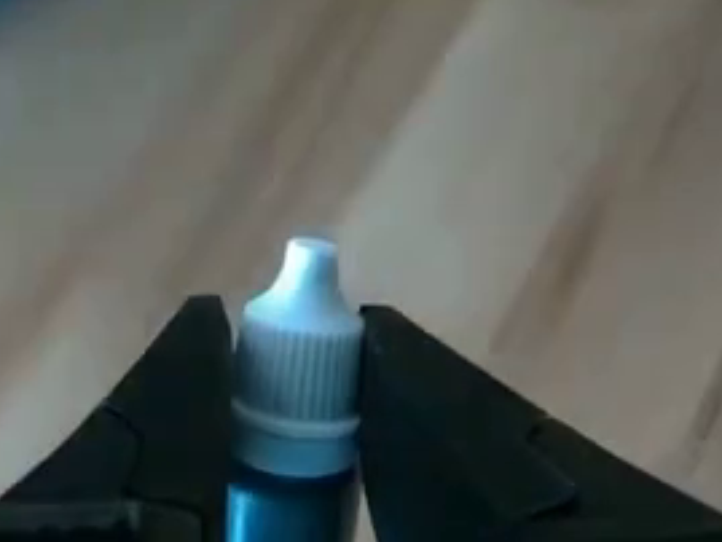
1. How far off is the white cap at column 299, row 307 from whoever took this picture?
88 millimeters
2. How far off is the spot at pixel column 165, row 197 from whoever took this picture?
205 millimeters
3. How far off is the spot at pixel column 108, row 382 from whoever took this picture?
196 millimeters
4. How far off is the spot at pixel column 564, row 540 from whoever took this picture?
60 millimeters
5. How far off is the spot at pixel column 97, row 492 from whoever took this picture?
61 millimeters
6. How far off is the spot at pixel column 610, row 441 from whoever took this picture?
204 millimeters
